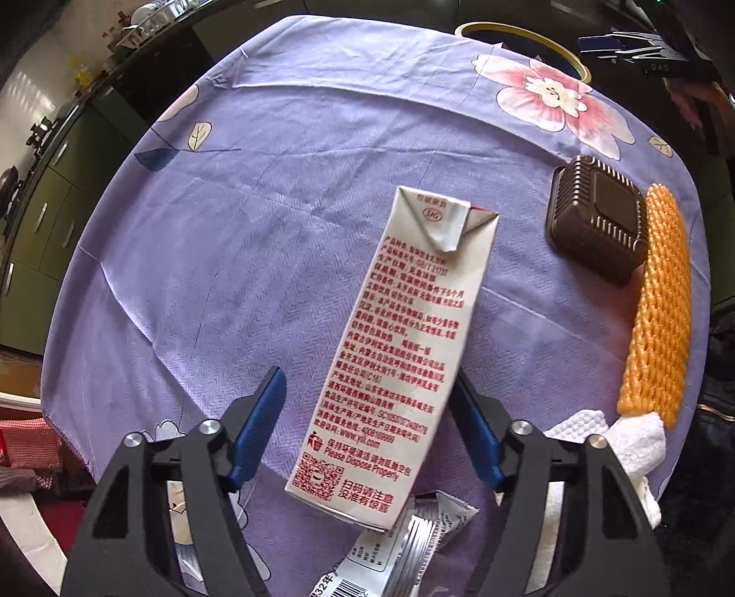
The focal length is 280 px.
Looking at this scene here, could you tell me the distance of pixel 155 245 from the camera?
17.7cm

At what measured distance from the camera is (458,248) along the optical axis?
0.085m

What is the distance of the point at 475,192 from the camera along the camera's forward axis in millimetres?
144

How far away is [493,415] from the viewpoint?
80 mm

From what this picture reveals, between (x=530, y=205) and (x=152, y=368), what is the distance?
0.860 ft

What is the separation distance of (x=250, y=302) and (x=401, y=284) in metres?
0.098

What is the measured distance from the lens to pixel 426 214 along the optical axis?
88 mm

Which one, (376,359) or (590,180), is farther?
(590,180)

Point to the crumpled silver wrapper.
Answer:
(414, 547)

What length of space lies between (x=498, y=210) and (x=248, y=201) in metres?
0.154

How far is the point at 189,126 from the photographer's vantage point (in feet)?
0.696

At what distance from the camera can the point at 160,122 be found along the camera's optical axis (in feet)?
0.645

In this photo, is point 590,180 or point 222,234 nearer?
point 590,180

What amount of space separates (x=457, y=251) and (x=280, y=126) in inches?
7.24

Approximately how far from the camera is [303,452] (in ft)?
0.252

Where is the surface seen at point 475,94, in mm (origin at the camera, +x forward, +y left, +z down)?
(165, -86, -162)

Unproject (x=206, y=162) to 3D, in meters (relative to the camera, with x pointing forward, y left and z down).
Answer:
(0.190, 0.134, -0.117)

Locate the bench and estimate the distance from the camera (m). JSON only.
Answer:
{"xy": [257, 239], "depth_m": 0.158}
